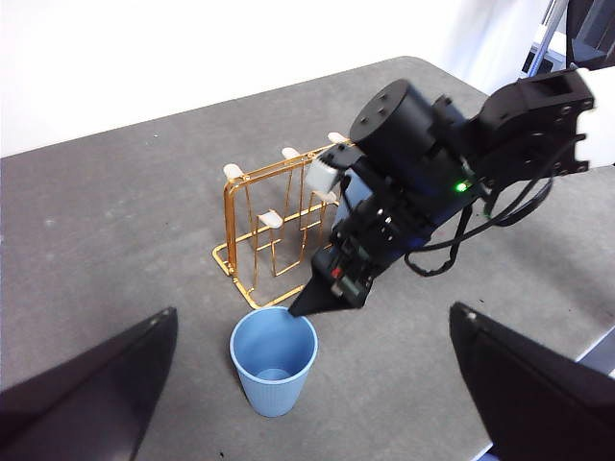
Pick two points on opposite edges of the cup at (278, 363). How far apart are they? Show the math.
True size ≈ 8.1 cm
Edge pixels: (229, 339), (306, 377)
Size in pixels = sqrt((306 - 229)^2 + (377 - 339)^2) = 86 px
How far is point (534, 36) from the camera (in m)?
1.50
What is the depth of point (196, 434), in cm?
45.9
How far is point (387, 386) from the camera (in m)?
0.51
